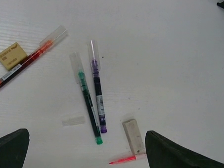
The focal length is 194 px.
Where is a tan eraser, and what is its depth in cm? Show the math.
Pixel: (11, 55)
Opposite edges: (1, 63), (21, 48)
Size in the image = sqrt((21 - 1)^2 + (63 - 48)^2) = 25 px
True size: about 3.3 cm
Distance = focal length * true size / size in the image = 194 * 3.3 / 25 = 25.6 cm
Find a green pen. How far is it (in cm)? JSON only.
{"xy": [87, 106], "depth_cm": 28.7}
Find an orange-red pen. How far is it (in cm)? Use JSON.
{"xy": [26, 64], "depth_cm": 26.0}
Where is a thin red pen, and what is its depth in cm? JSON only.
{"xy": [127, 159], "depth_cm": 31.1}
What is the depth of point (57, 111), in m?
0.277
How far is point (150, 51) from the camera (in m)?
0.329
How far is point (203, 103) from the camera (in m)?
0.371
